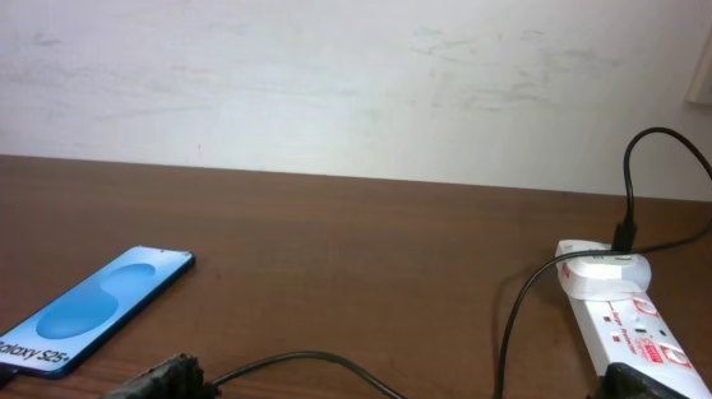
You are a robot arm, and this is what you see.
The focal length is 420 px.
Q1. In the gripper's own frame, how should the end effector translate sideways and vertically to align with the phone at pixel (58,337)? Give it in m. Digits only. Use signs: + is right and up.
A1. -0.267, -0.135

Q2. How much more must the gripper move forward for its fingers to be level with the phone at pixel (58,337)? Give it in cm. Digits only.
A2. 17.7

